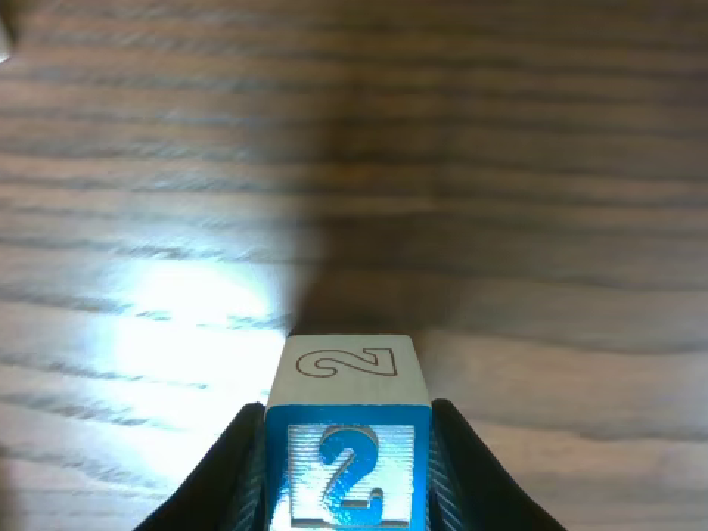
Where along the depth axis is the spot at (537, 78), counting from the camera (cm)? A rough figure will do.
=> 9 cm
Estimate depth: the spot at (15, 338). Answer in cm. A rough figure will do.
=> 11 cm
Compared with the spot at (208, 480), is the spot at (626, 354) closer to the camera?
=> No
What's the camera depth reading for the spot at (503, 360) (cm)? A rough figure will do.
=> 12 cm
